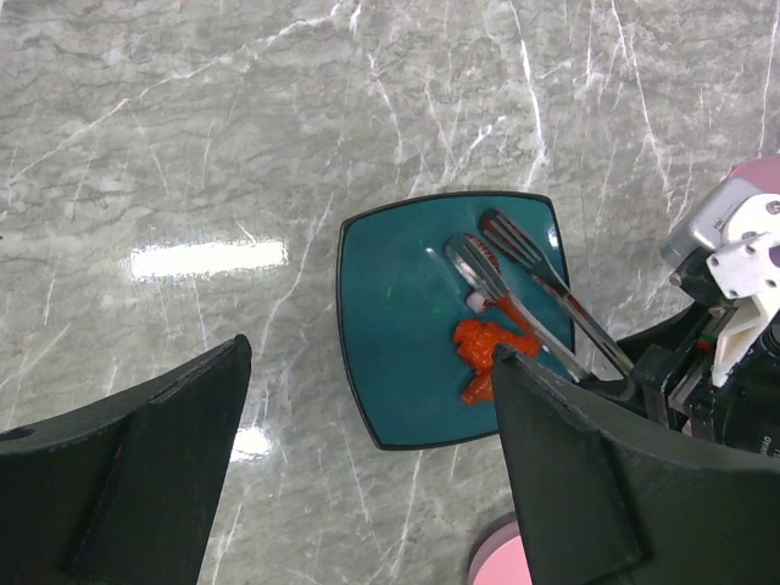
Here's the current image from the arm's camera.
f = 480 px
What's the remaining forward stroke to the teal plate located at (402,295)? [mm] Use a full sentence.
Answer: Only counting the approach direction, the teal plate located at (402,295) is forward of the fingertip plane by 143 mm.
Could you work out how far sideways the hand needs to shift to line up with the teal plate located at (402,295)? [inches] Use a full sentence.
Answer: Seen from the wrist camera, the teal plate located at (402,295) is offset from the fingertips by 0.6 in right.
